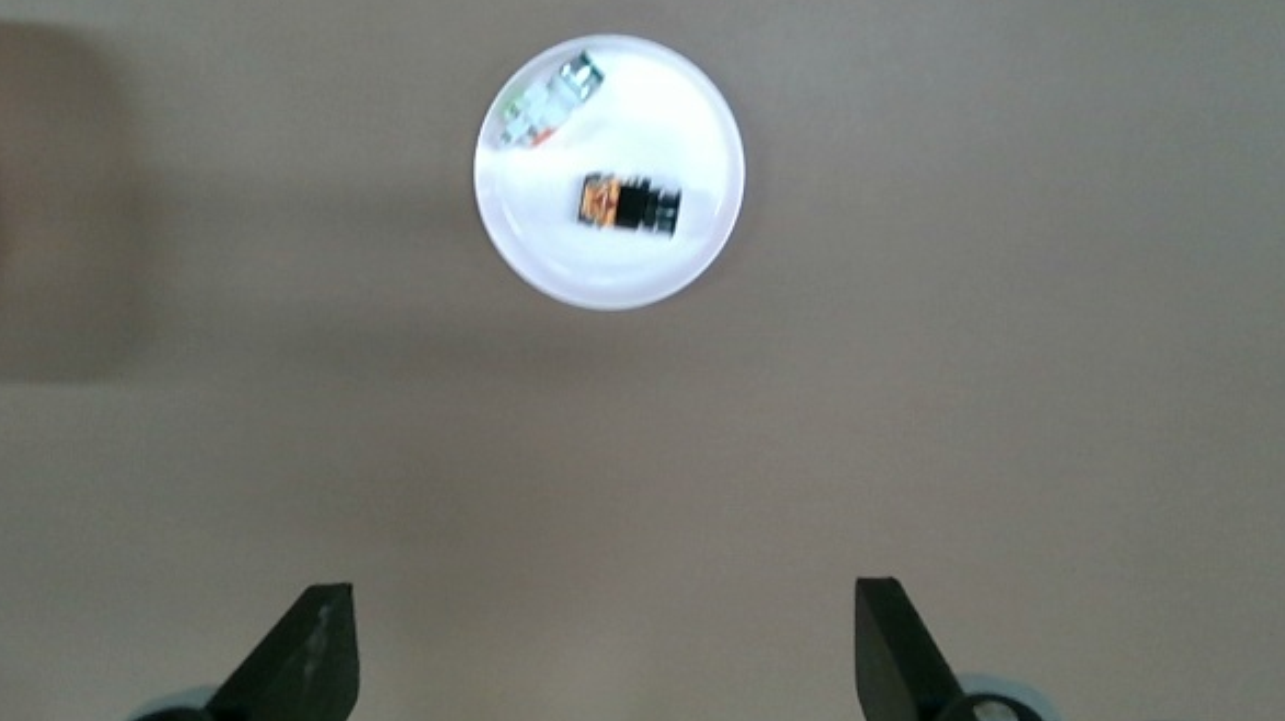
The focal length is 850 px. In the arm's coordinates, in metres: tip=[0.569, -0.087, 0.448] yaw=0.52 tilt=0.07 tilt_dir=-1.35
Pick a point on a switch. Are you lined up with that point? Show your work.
Switch: pixel (628, 204)
Spot straight below the gripper: (652, 256)
Offset right in the image ~ -0.016 m
Offset up in the image ~ 0.037 m
Image right, in the arm's axes = (cos(yaw), sin(yaw)) = (cos(0.52), sin(0.52)) = (0.868, 0.497)
Image up, in the arm's axes = (-sin(yaw), cos(yaw)) = (-0.497, 0.868)
Move = offset right * image right + offset up * image up = -0.016 * (0.868, 0.497) + 0.037 * (-0.497, 0.868) = (-0.032, 0.024) m
Target = tip + move = (0.569, -0.087) + (-0.032, 0.024) = (0.537, -0.063) m
Distance to move = sqrt((-0.032)**2 + 0.024**2) = 0.040 m
Lined up (within 0.02 m)? 0.040 >= 0.02, so no
